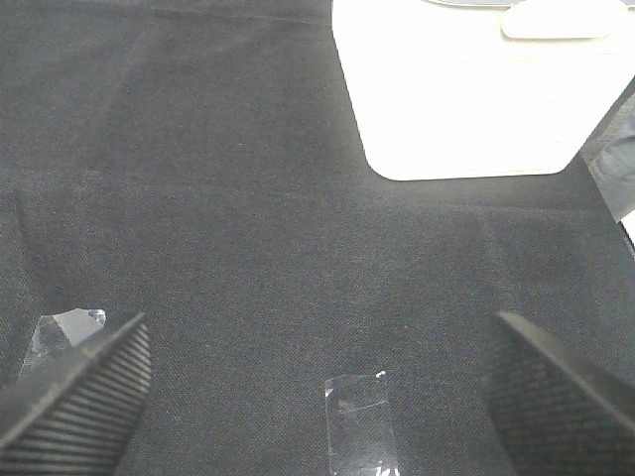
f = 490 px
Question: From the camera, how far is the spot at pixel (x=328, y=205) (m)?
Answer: 0.484m

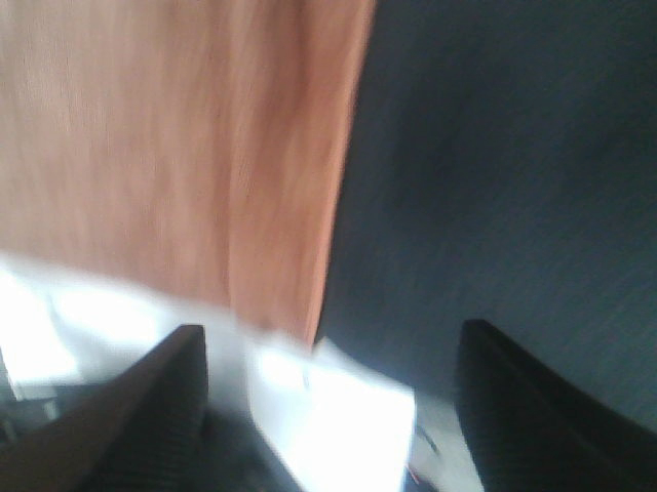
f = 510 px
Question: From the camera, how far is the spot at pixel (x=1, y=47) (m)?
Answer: 0.228m

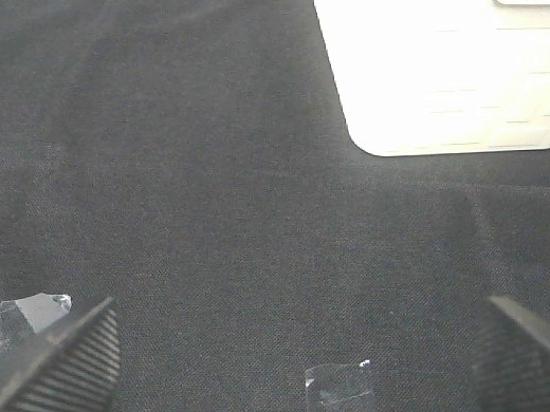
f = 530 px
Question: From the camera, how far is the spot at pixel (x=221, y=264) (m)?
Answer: 0.425m

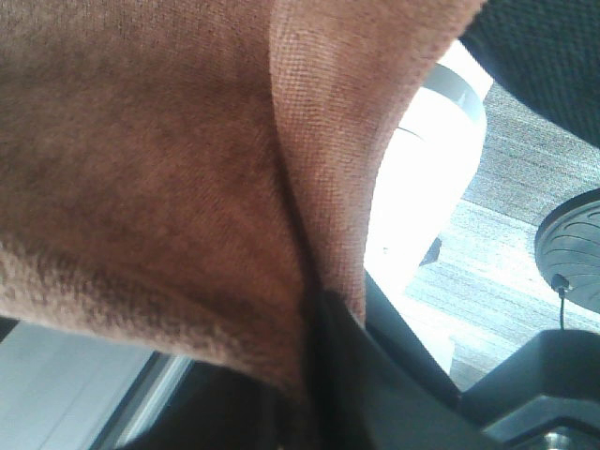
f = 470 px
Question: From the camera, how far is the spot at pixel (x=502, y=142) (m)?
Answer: 0.939m

